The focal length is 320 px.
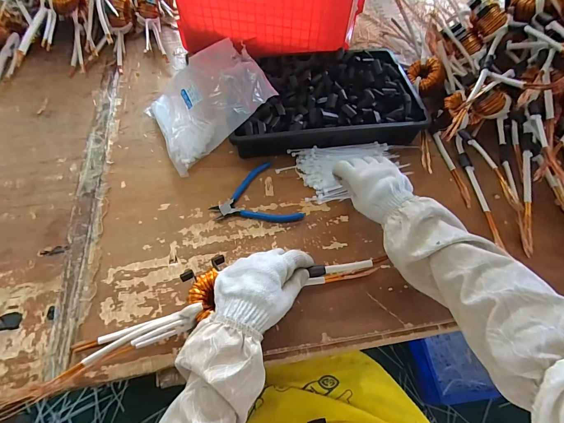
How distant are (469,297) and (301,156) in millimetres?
350

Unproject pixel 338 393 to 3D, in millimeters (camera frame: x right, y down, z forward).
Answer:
(78, 251, 440)

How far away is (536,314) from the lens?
293 millimetres

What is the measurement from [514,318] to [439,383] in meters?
0.82

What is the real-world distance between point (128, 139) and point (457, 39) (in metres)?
0.67

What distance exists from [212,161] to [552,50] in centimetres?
60.4

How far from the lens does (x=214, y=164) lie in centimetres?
58.5

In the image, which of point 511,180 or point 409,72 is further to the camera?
point 409,72

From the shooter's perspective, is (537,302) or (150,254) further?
(150,254)

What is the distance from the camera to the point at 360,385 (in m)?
0.45

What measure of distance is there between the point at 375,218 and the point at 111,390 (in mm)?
1034

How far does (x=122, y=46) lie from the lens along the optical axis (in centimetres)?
76.7

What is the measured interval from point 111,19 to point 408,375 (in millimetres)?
1342

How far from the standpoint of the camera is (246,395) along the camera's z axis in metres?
0.32

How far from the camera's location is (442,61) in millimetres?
656

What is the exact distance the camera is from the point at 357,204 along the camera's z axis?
47.9 cm

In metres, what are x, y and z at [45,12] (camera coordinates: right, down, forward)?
(-0.500, -0.419, 0.671)

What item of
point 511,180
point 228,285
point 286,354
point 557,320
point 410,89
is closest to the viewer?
point 557,320

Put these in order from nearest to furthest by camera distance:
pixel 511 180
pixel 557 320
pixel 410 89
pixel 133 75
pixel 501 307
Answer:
1. pixel 557 320
2. pixel 501 307
3. pixel 511 180
4. pixel 410 89
5. pixel 133 75

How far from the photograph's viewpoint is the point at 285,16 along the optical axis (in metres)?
0.66

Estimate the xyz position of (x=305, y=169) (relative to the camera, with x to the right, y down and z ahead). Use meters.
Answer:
(0.042, -0.075, 0.568)

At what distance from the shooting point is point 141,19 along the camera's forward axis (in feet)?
2.50

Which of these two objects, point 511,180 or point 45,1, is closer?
point 511,180
